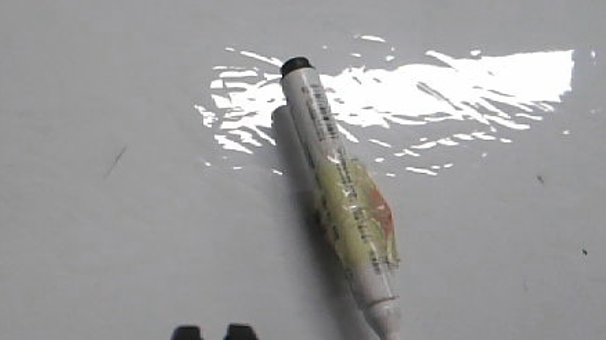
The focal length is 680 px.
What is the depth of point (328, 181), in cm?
26.4
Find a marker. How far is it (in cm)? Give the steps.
Position in the image: (354, 214)
Edge pixels: (285, 63), (400, 316)
Size in the image = √((400 − 285)² + (316 − 63)²) = 278 px
True size ≈ 11.4 cm
Depth = focal length × true size ÷ size in the image = 680 × 11.4 ÷ 278 = 27.9 cm
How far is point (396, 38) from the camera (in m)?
0.317
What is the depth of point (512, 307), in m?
0.268
